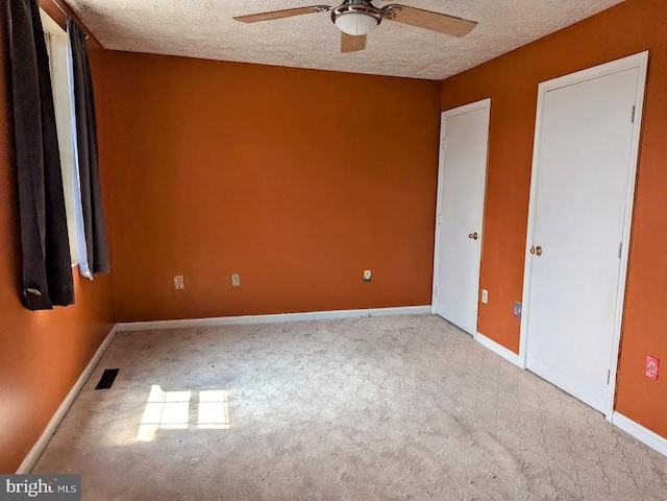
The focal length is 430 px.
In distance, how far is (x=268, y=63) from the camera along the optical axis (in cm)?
386

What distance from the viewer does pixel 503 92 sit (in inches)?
135

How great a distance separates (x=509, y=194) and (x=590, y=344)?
126 cm

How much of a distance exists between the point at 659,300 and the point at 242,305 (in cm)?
322

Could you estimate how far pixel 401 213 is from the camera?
14.7 ft

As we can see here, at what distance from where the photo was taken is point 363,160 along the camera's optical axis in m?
4.29

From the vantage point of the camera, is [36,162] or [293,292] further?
[293,292]

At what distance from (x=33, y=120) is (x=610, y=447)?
326cm

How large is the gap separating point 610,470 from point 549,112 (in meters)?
2.19

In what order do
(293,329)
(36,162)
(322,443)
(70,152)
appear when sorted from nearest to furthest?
1. (36,162)
2. (322,443)
3. (70,152)
4. (293,329)

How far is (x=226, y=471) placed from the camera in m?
2.04

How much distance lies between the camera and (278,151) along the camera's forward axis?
4039 mm

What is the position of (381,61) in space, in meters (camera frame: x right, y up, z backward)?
(0.42, 1.64, -3.72)

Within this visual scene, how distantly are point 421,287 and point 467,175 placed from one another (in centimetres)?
132

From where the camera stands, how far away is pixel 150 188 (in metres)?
3.80

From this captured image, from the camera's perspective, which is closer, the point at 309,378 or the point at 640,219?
the point at 640,219

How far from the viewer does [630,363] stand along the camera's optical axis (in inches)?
95.7

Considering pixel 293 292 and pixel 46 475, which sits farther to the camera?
pixel 293 292

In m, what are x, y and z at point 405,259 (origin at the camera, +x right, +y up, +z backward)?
(0.77, -0.09, -4.56)

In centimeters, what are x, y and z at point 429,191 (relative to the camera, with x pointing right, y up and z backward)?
(101, 62, -452)

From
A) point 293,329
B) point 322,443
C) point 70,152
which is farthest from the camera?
point 293,329

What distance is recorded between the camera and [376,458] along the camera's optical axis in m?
2.16

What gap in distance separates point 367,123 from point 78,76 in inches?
99.1
